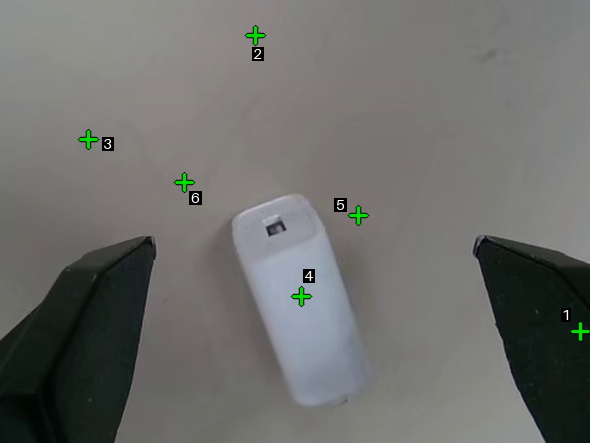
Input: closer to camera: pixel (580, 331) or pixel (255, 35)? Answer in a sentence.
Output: Pretty sure it's pixel (580, 331).
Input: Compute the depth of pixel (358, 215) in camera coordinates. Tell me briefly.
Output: 14.3 centimeters from the camera.
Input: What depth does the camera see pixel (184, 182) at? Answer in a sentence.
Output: That's 13.1 centimeters.
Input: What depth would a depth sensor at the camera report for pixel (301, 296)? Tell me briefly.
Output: Depth: 11.8 centimeters.
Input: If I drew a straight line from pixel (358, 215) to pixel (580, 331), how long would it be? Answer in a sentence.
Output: They're about 7.6 centimeters apart.
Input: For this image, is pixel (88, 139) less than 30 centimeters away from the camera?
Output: Yes
